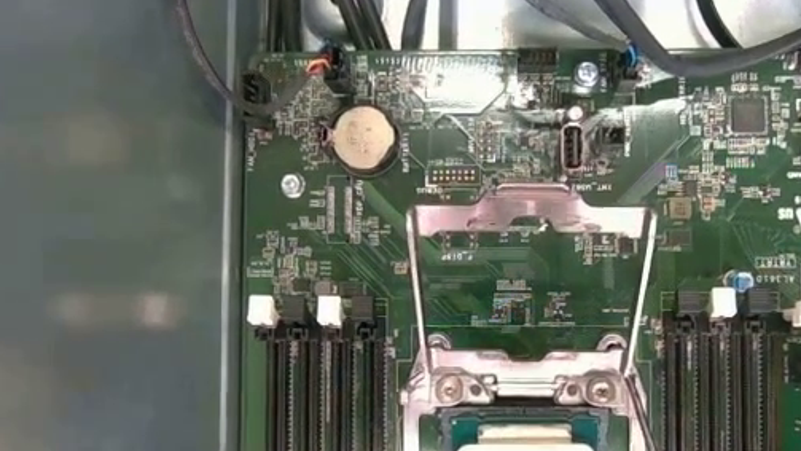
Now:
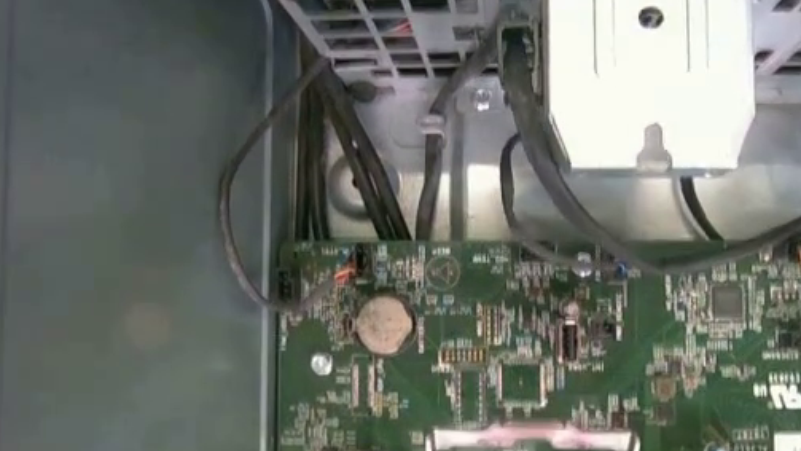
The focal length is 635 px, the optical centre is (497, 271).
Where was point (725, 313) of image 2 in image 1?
[746, 127]
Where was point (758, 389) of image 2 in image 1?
[783, 212]
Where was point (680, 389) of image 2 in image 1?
[696, 211]
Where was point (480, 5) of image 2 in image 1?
out of view
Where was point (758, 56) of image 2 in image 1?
out of view
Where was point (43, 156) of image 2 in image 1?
out of view
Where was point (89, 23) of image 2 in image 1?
out of view
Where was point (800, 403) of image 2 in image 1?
out of view
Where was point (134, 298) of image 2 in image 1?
out of view
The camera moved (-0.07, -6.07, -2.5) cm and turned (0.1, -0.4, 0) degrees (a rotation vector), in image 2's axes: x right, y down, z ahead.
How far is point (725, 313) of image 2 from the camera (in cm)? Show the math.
Match in image 1: (746, 127)
Lens distortion: small
Corrected for the turn = (746, 127) rotated by (-0.1, 0.4, 0) degrees = (751, 128)
Disparity in y = 128 − 313 = -185 px
Pixels from centre = 128 − 271 = -143 px
Depth = (focal length × move down − pixels from centre × move ahead) / disparity = (635 × (-6.07) − (-143) × (-2.5)) / (-185) = (-3854.45 − 357.5) / (-185) = -4211.95 / (-185) = 22.8 cm
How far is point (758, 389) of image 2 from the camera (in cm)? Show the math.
Match in image 1: (783, 212)
Lens distortion: small
Corrected for the turn = (783, 212) rotated by (-0.1, 0.4, 0) degrees = (788, 213)
Disparity in y = 213 − 389 = -176 px
Pixels from centre = 213 − 271 = -58 px
Depth = (focal length × move down − pixels from centre × move ahead) / disparity = (635 × (-6.07) − (-58) × (-2.5)) / (-176) = (-3854.45 − 145) / (-176) = -3999.45 / (-176) = 22.7 cm
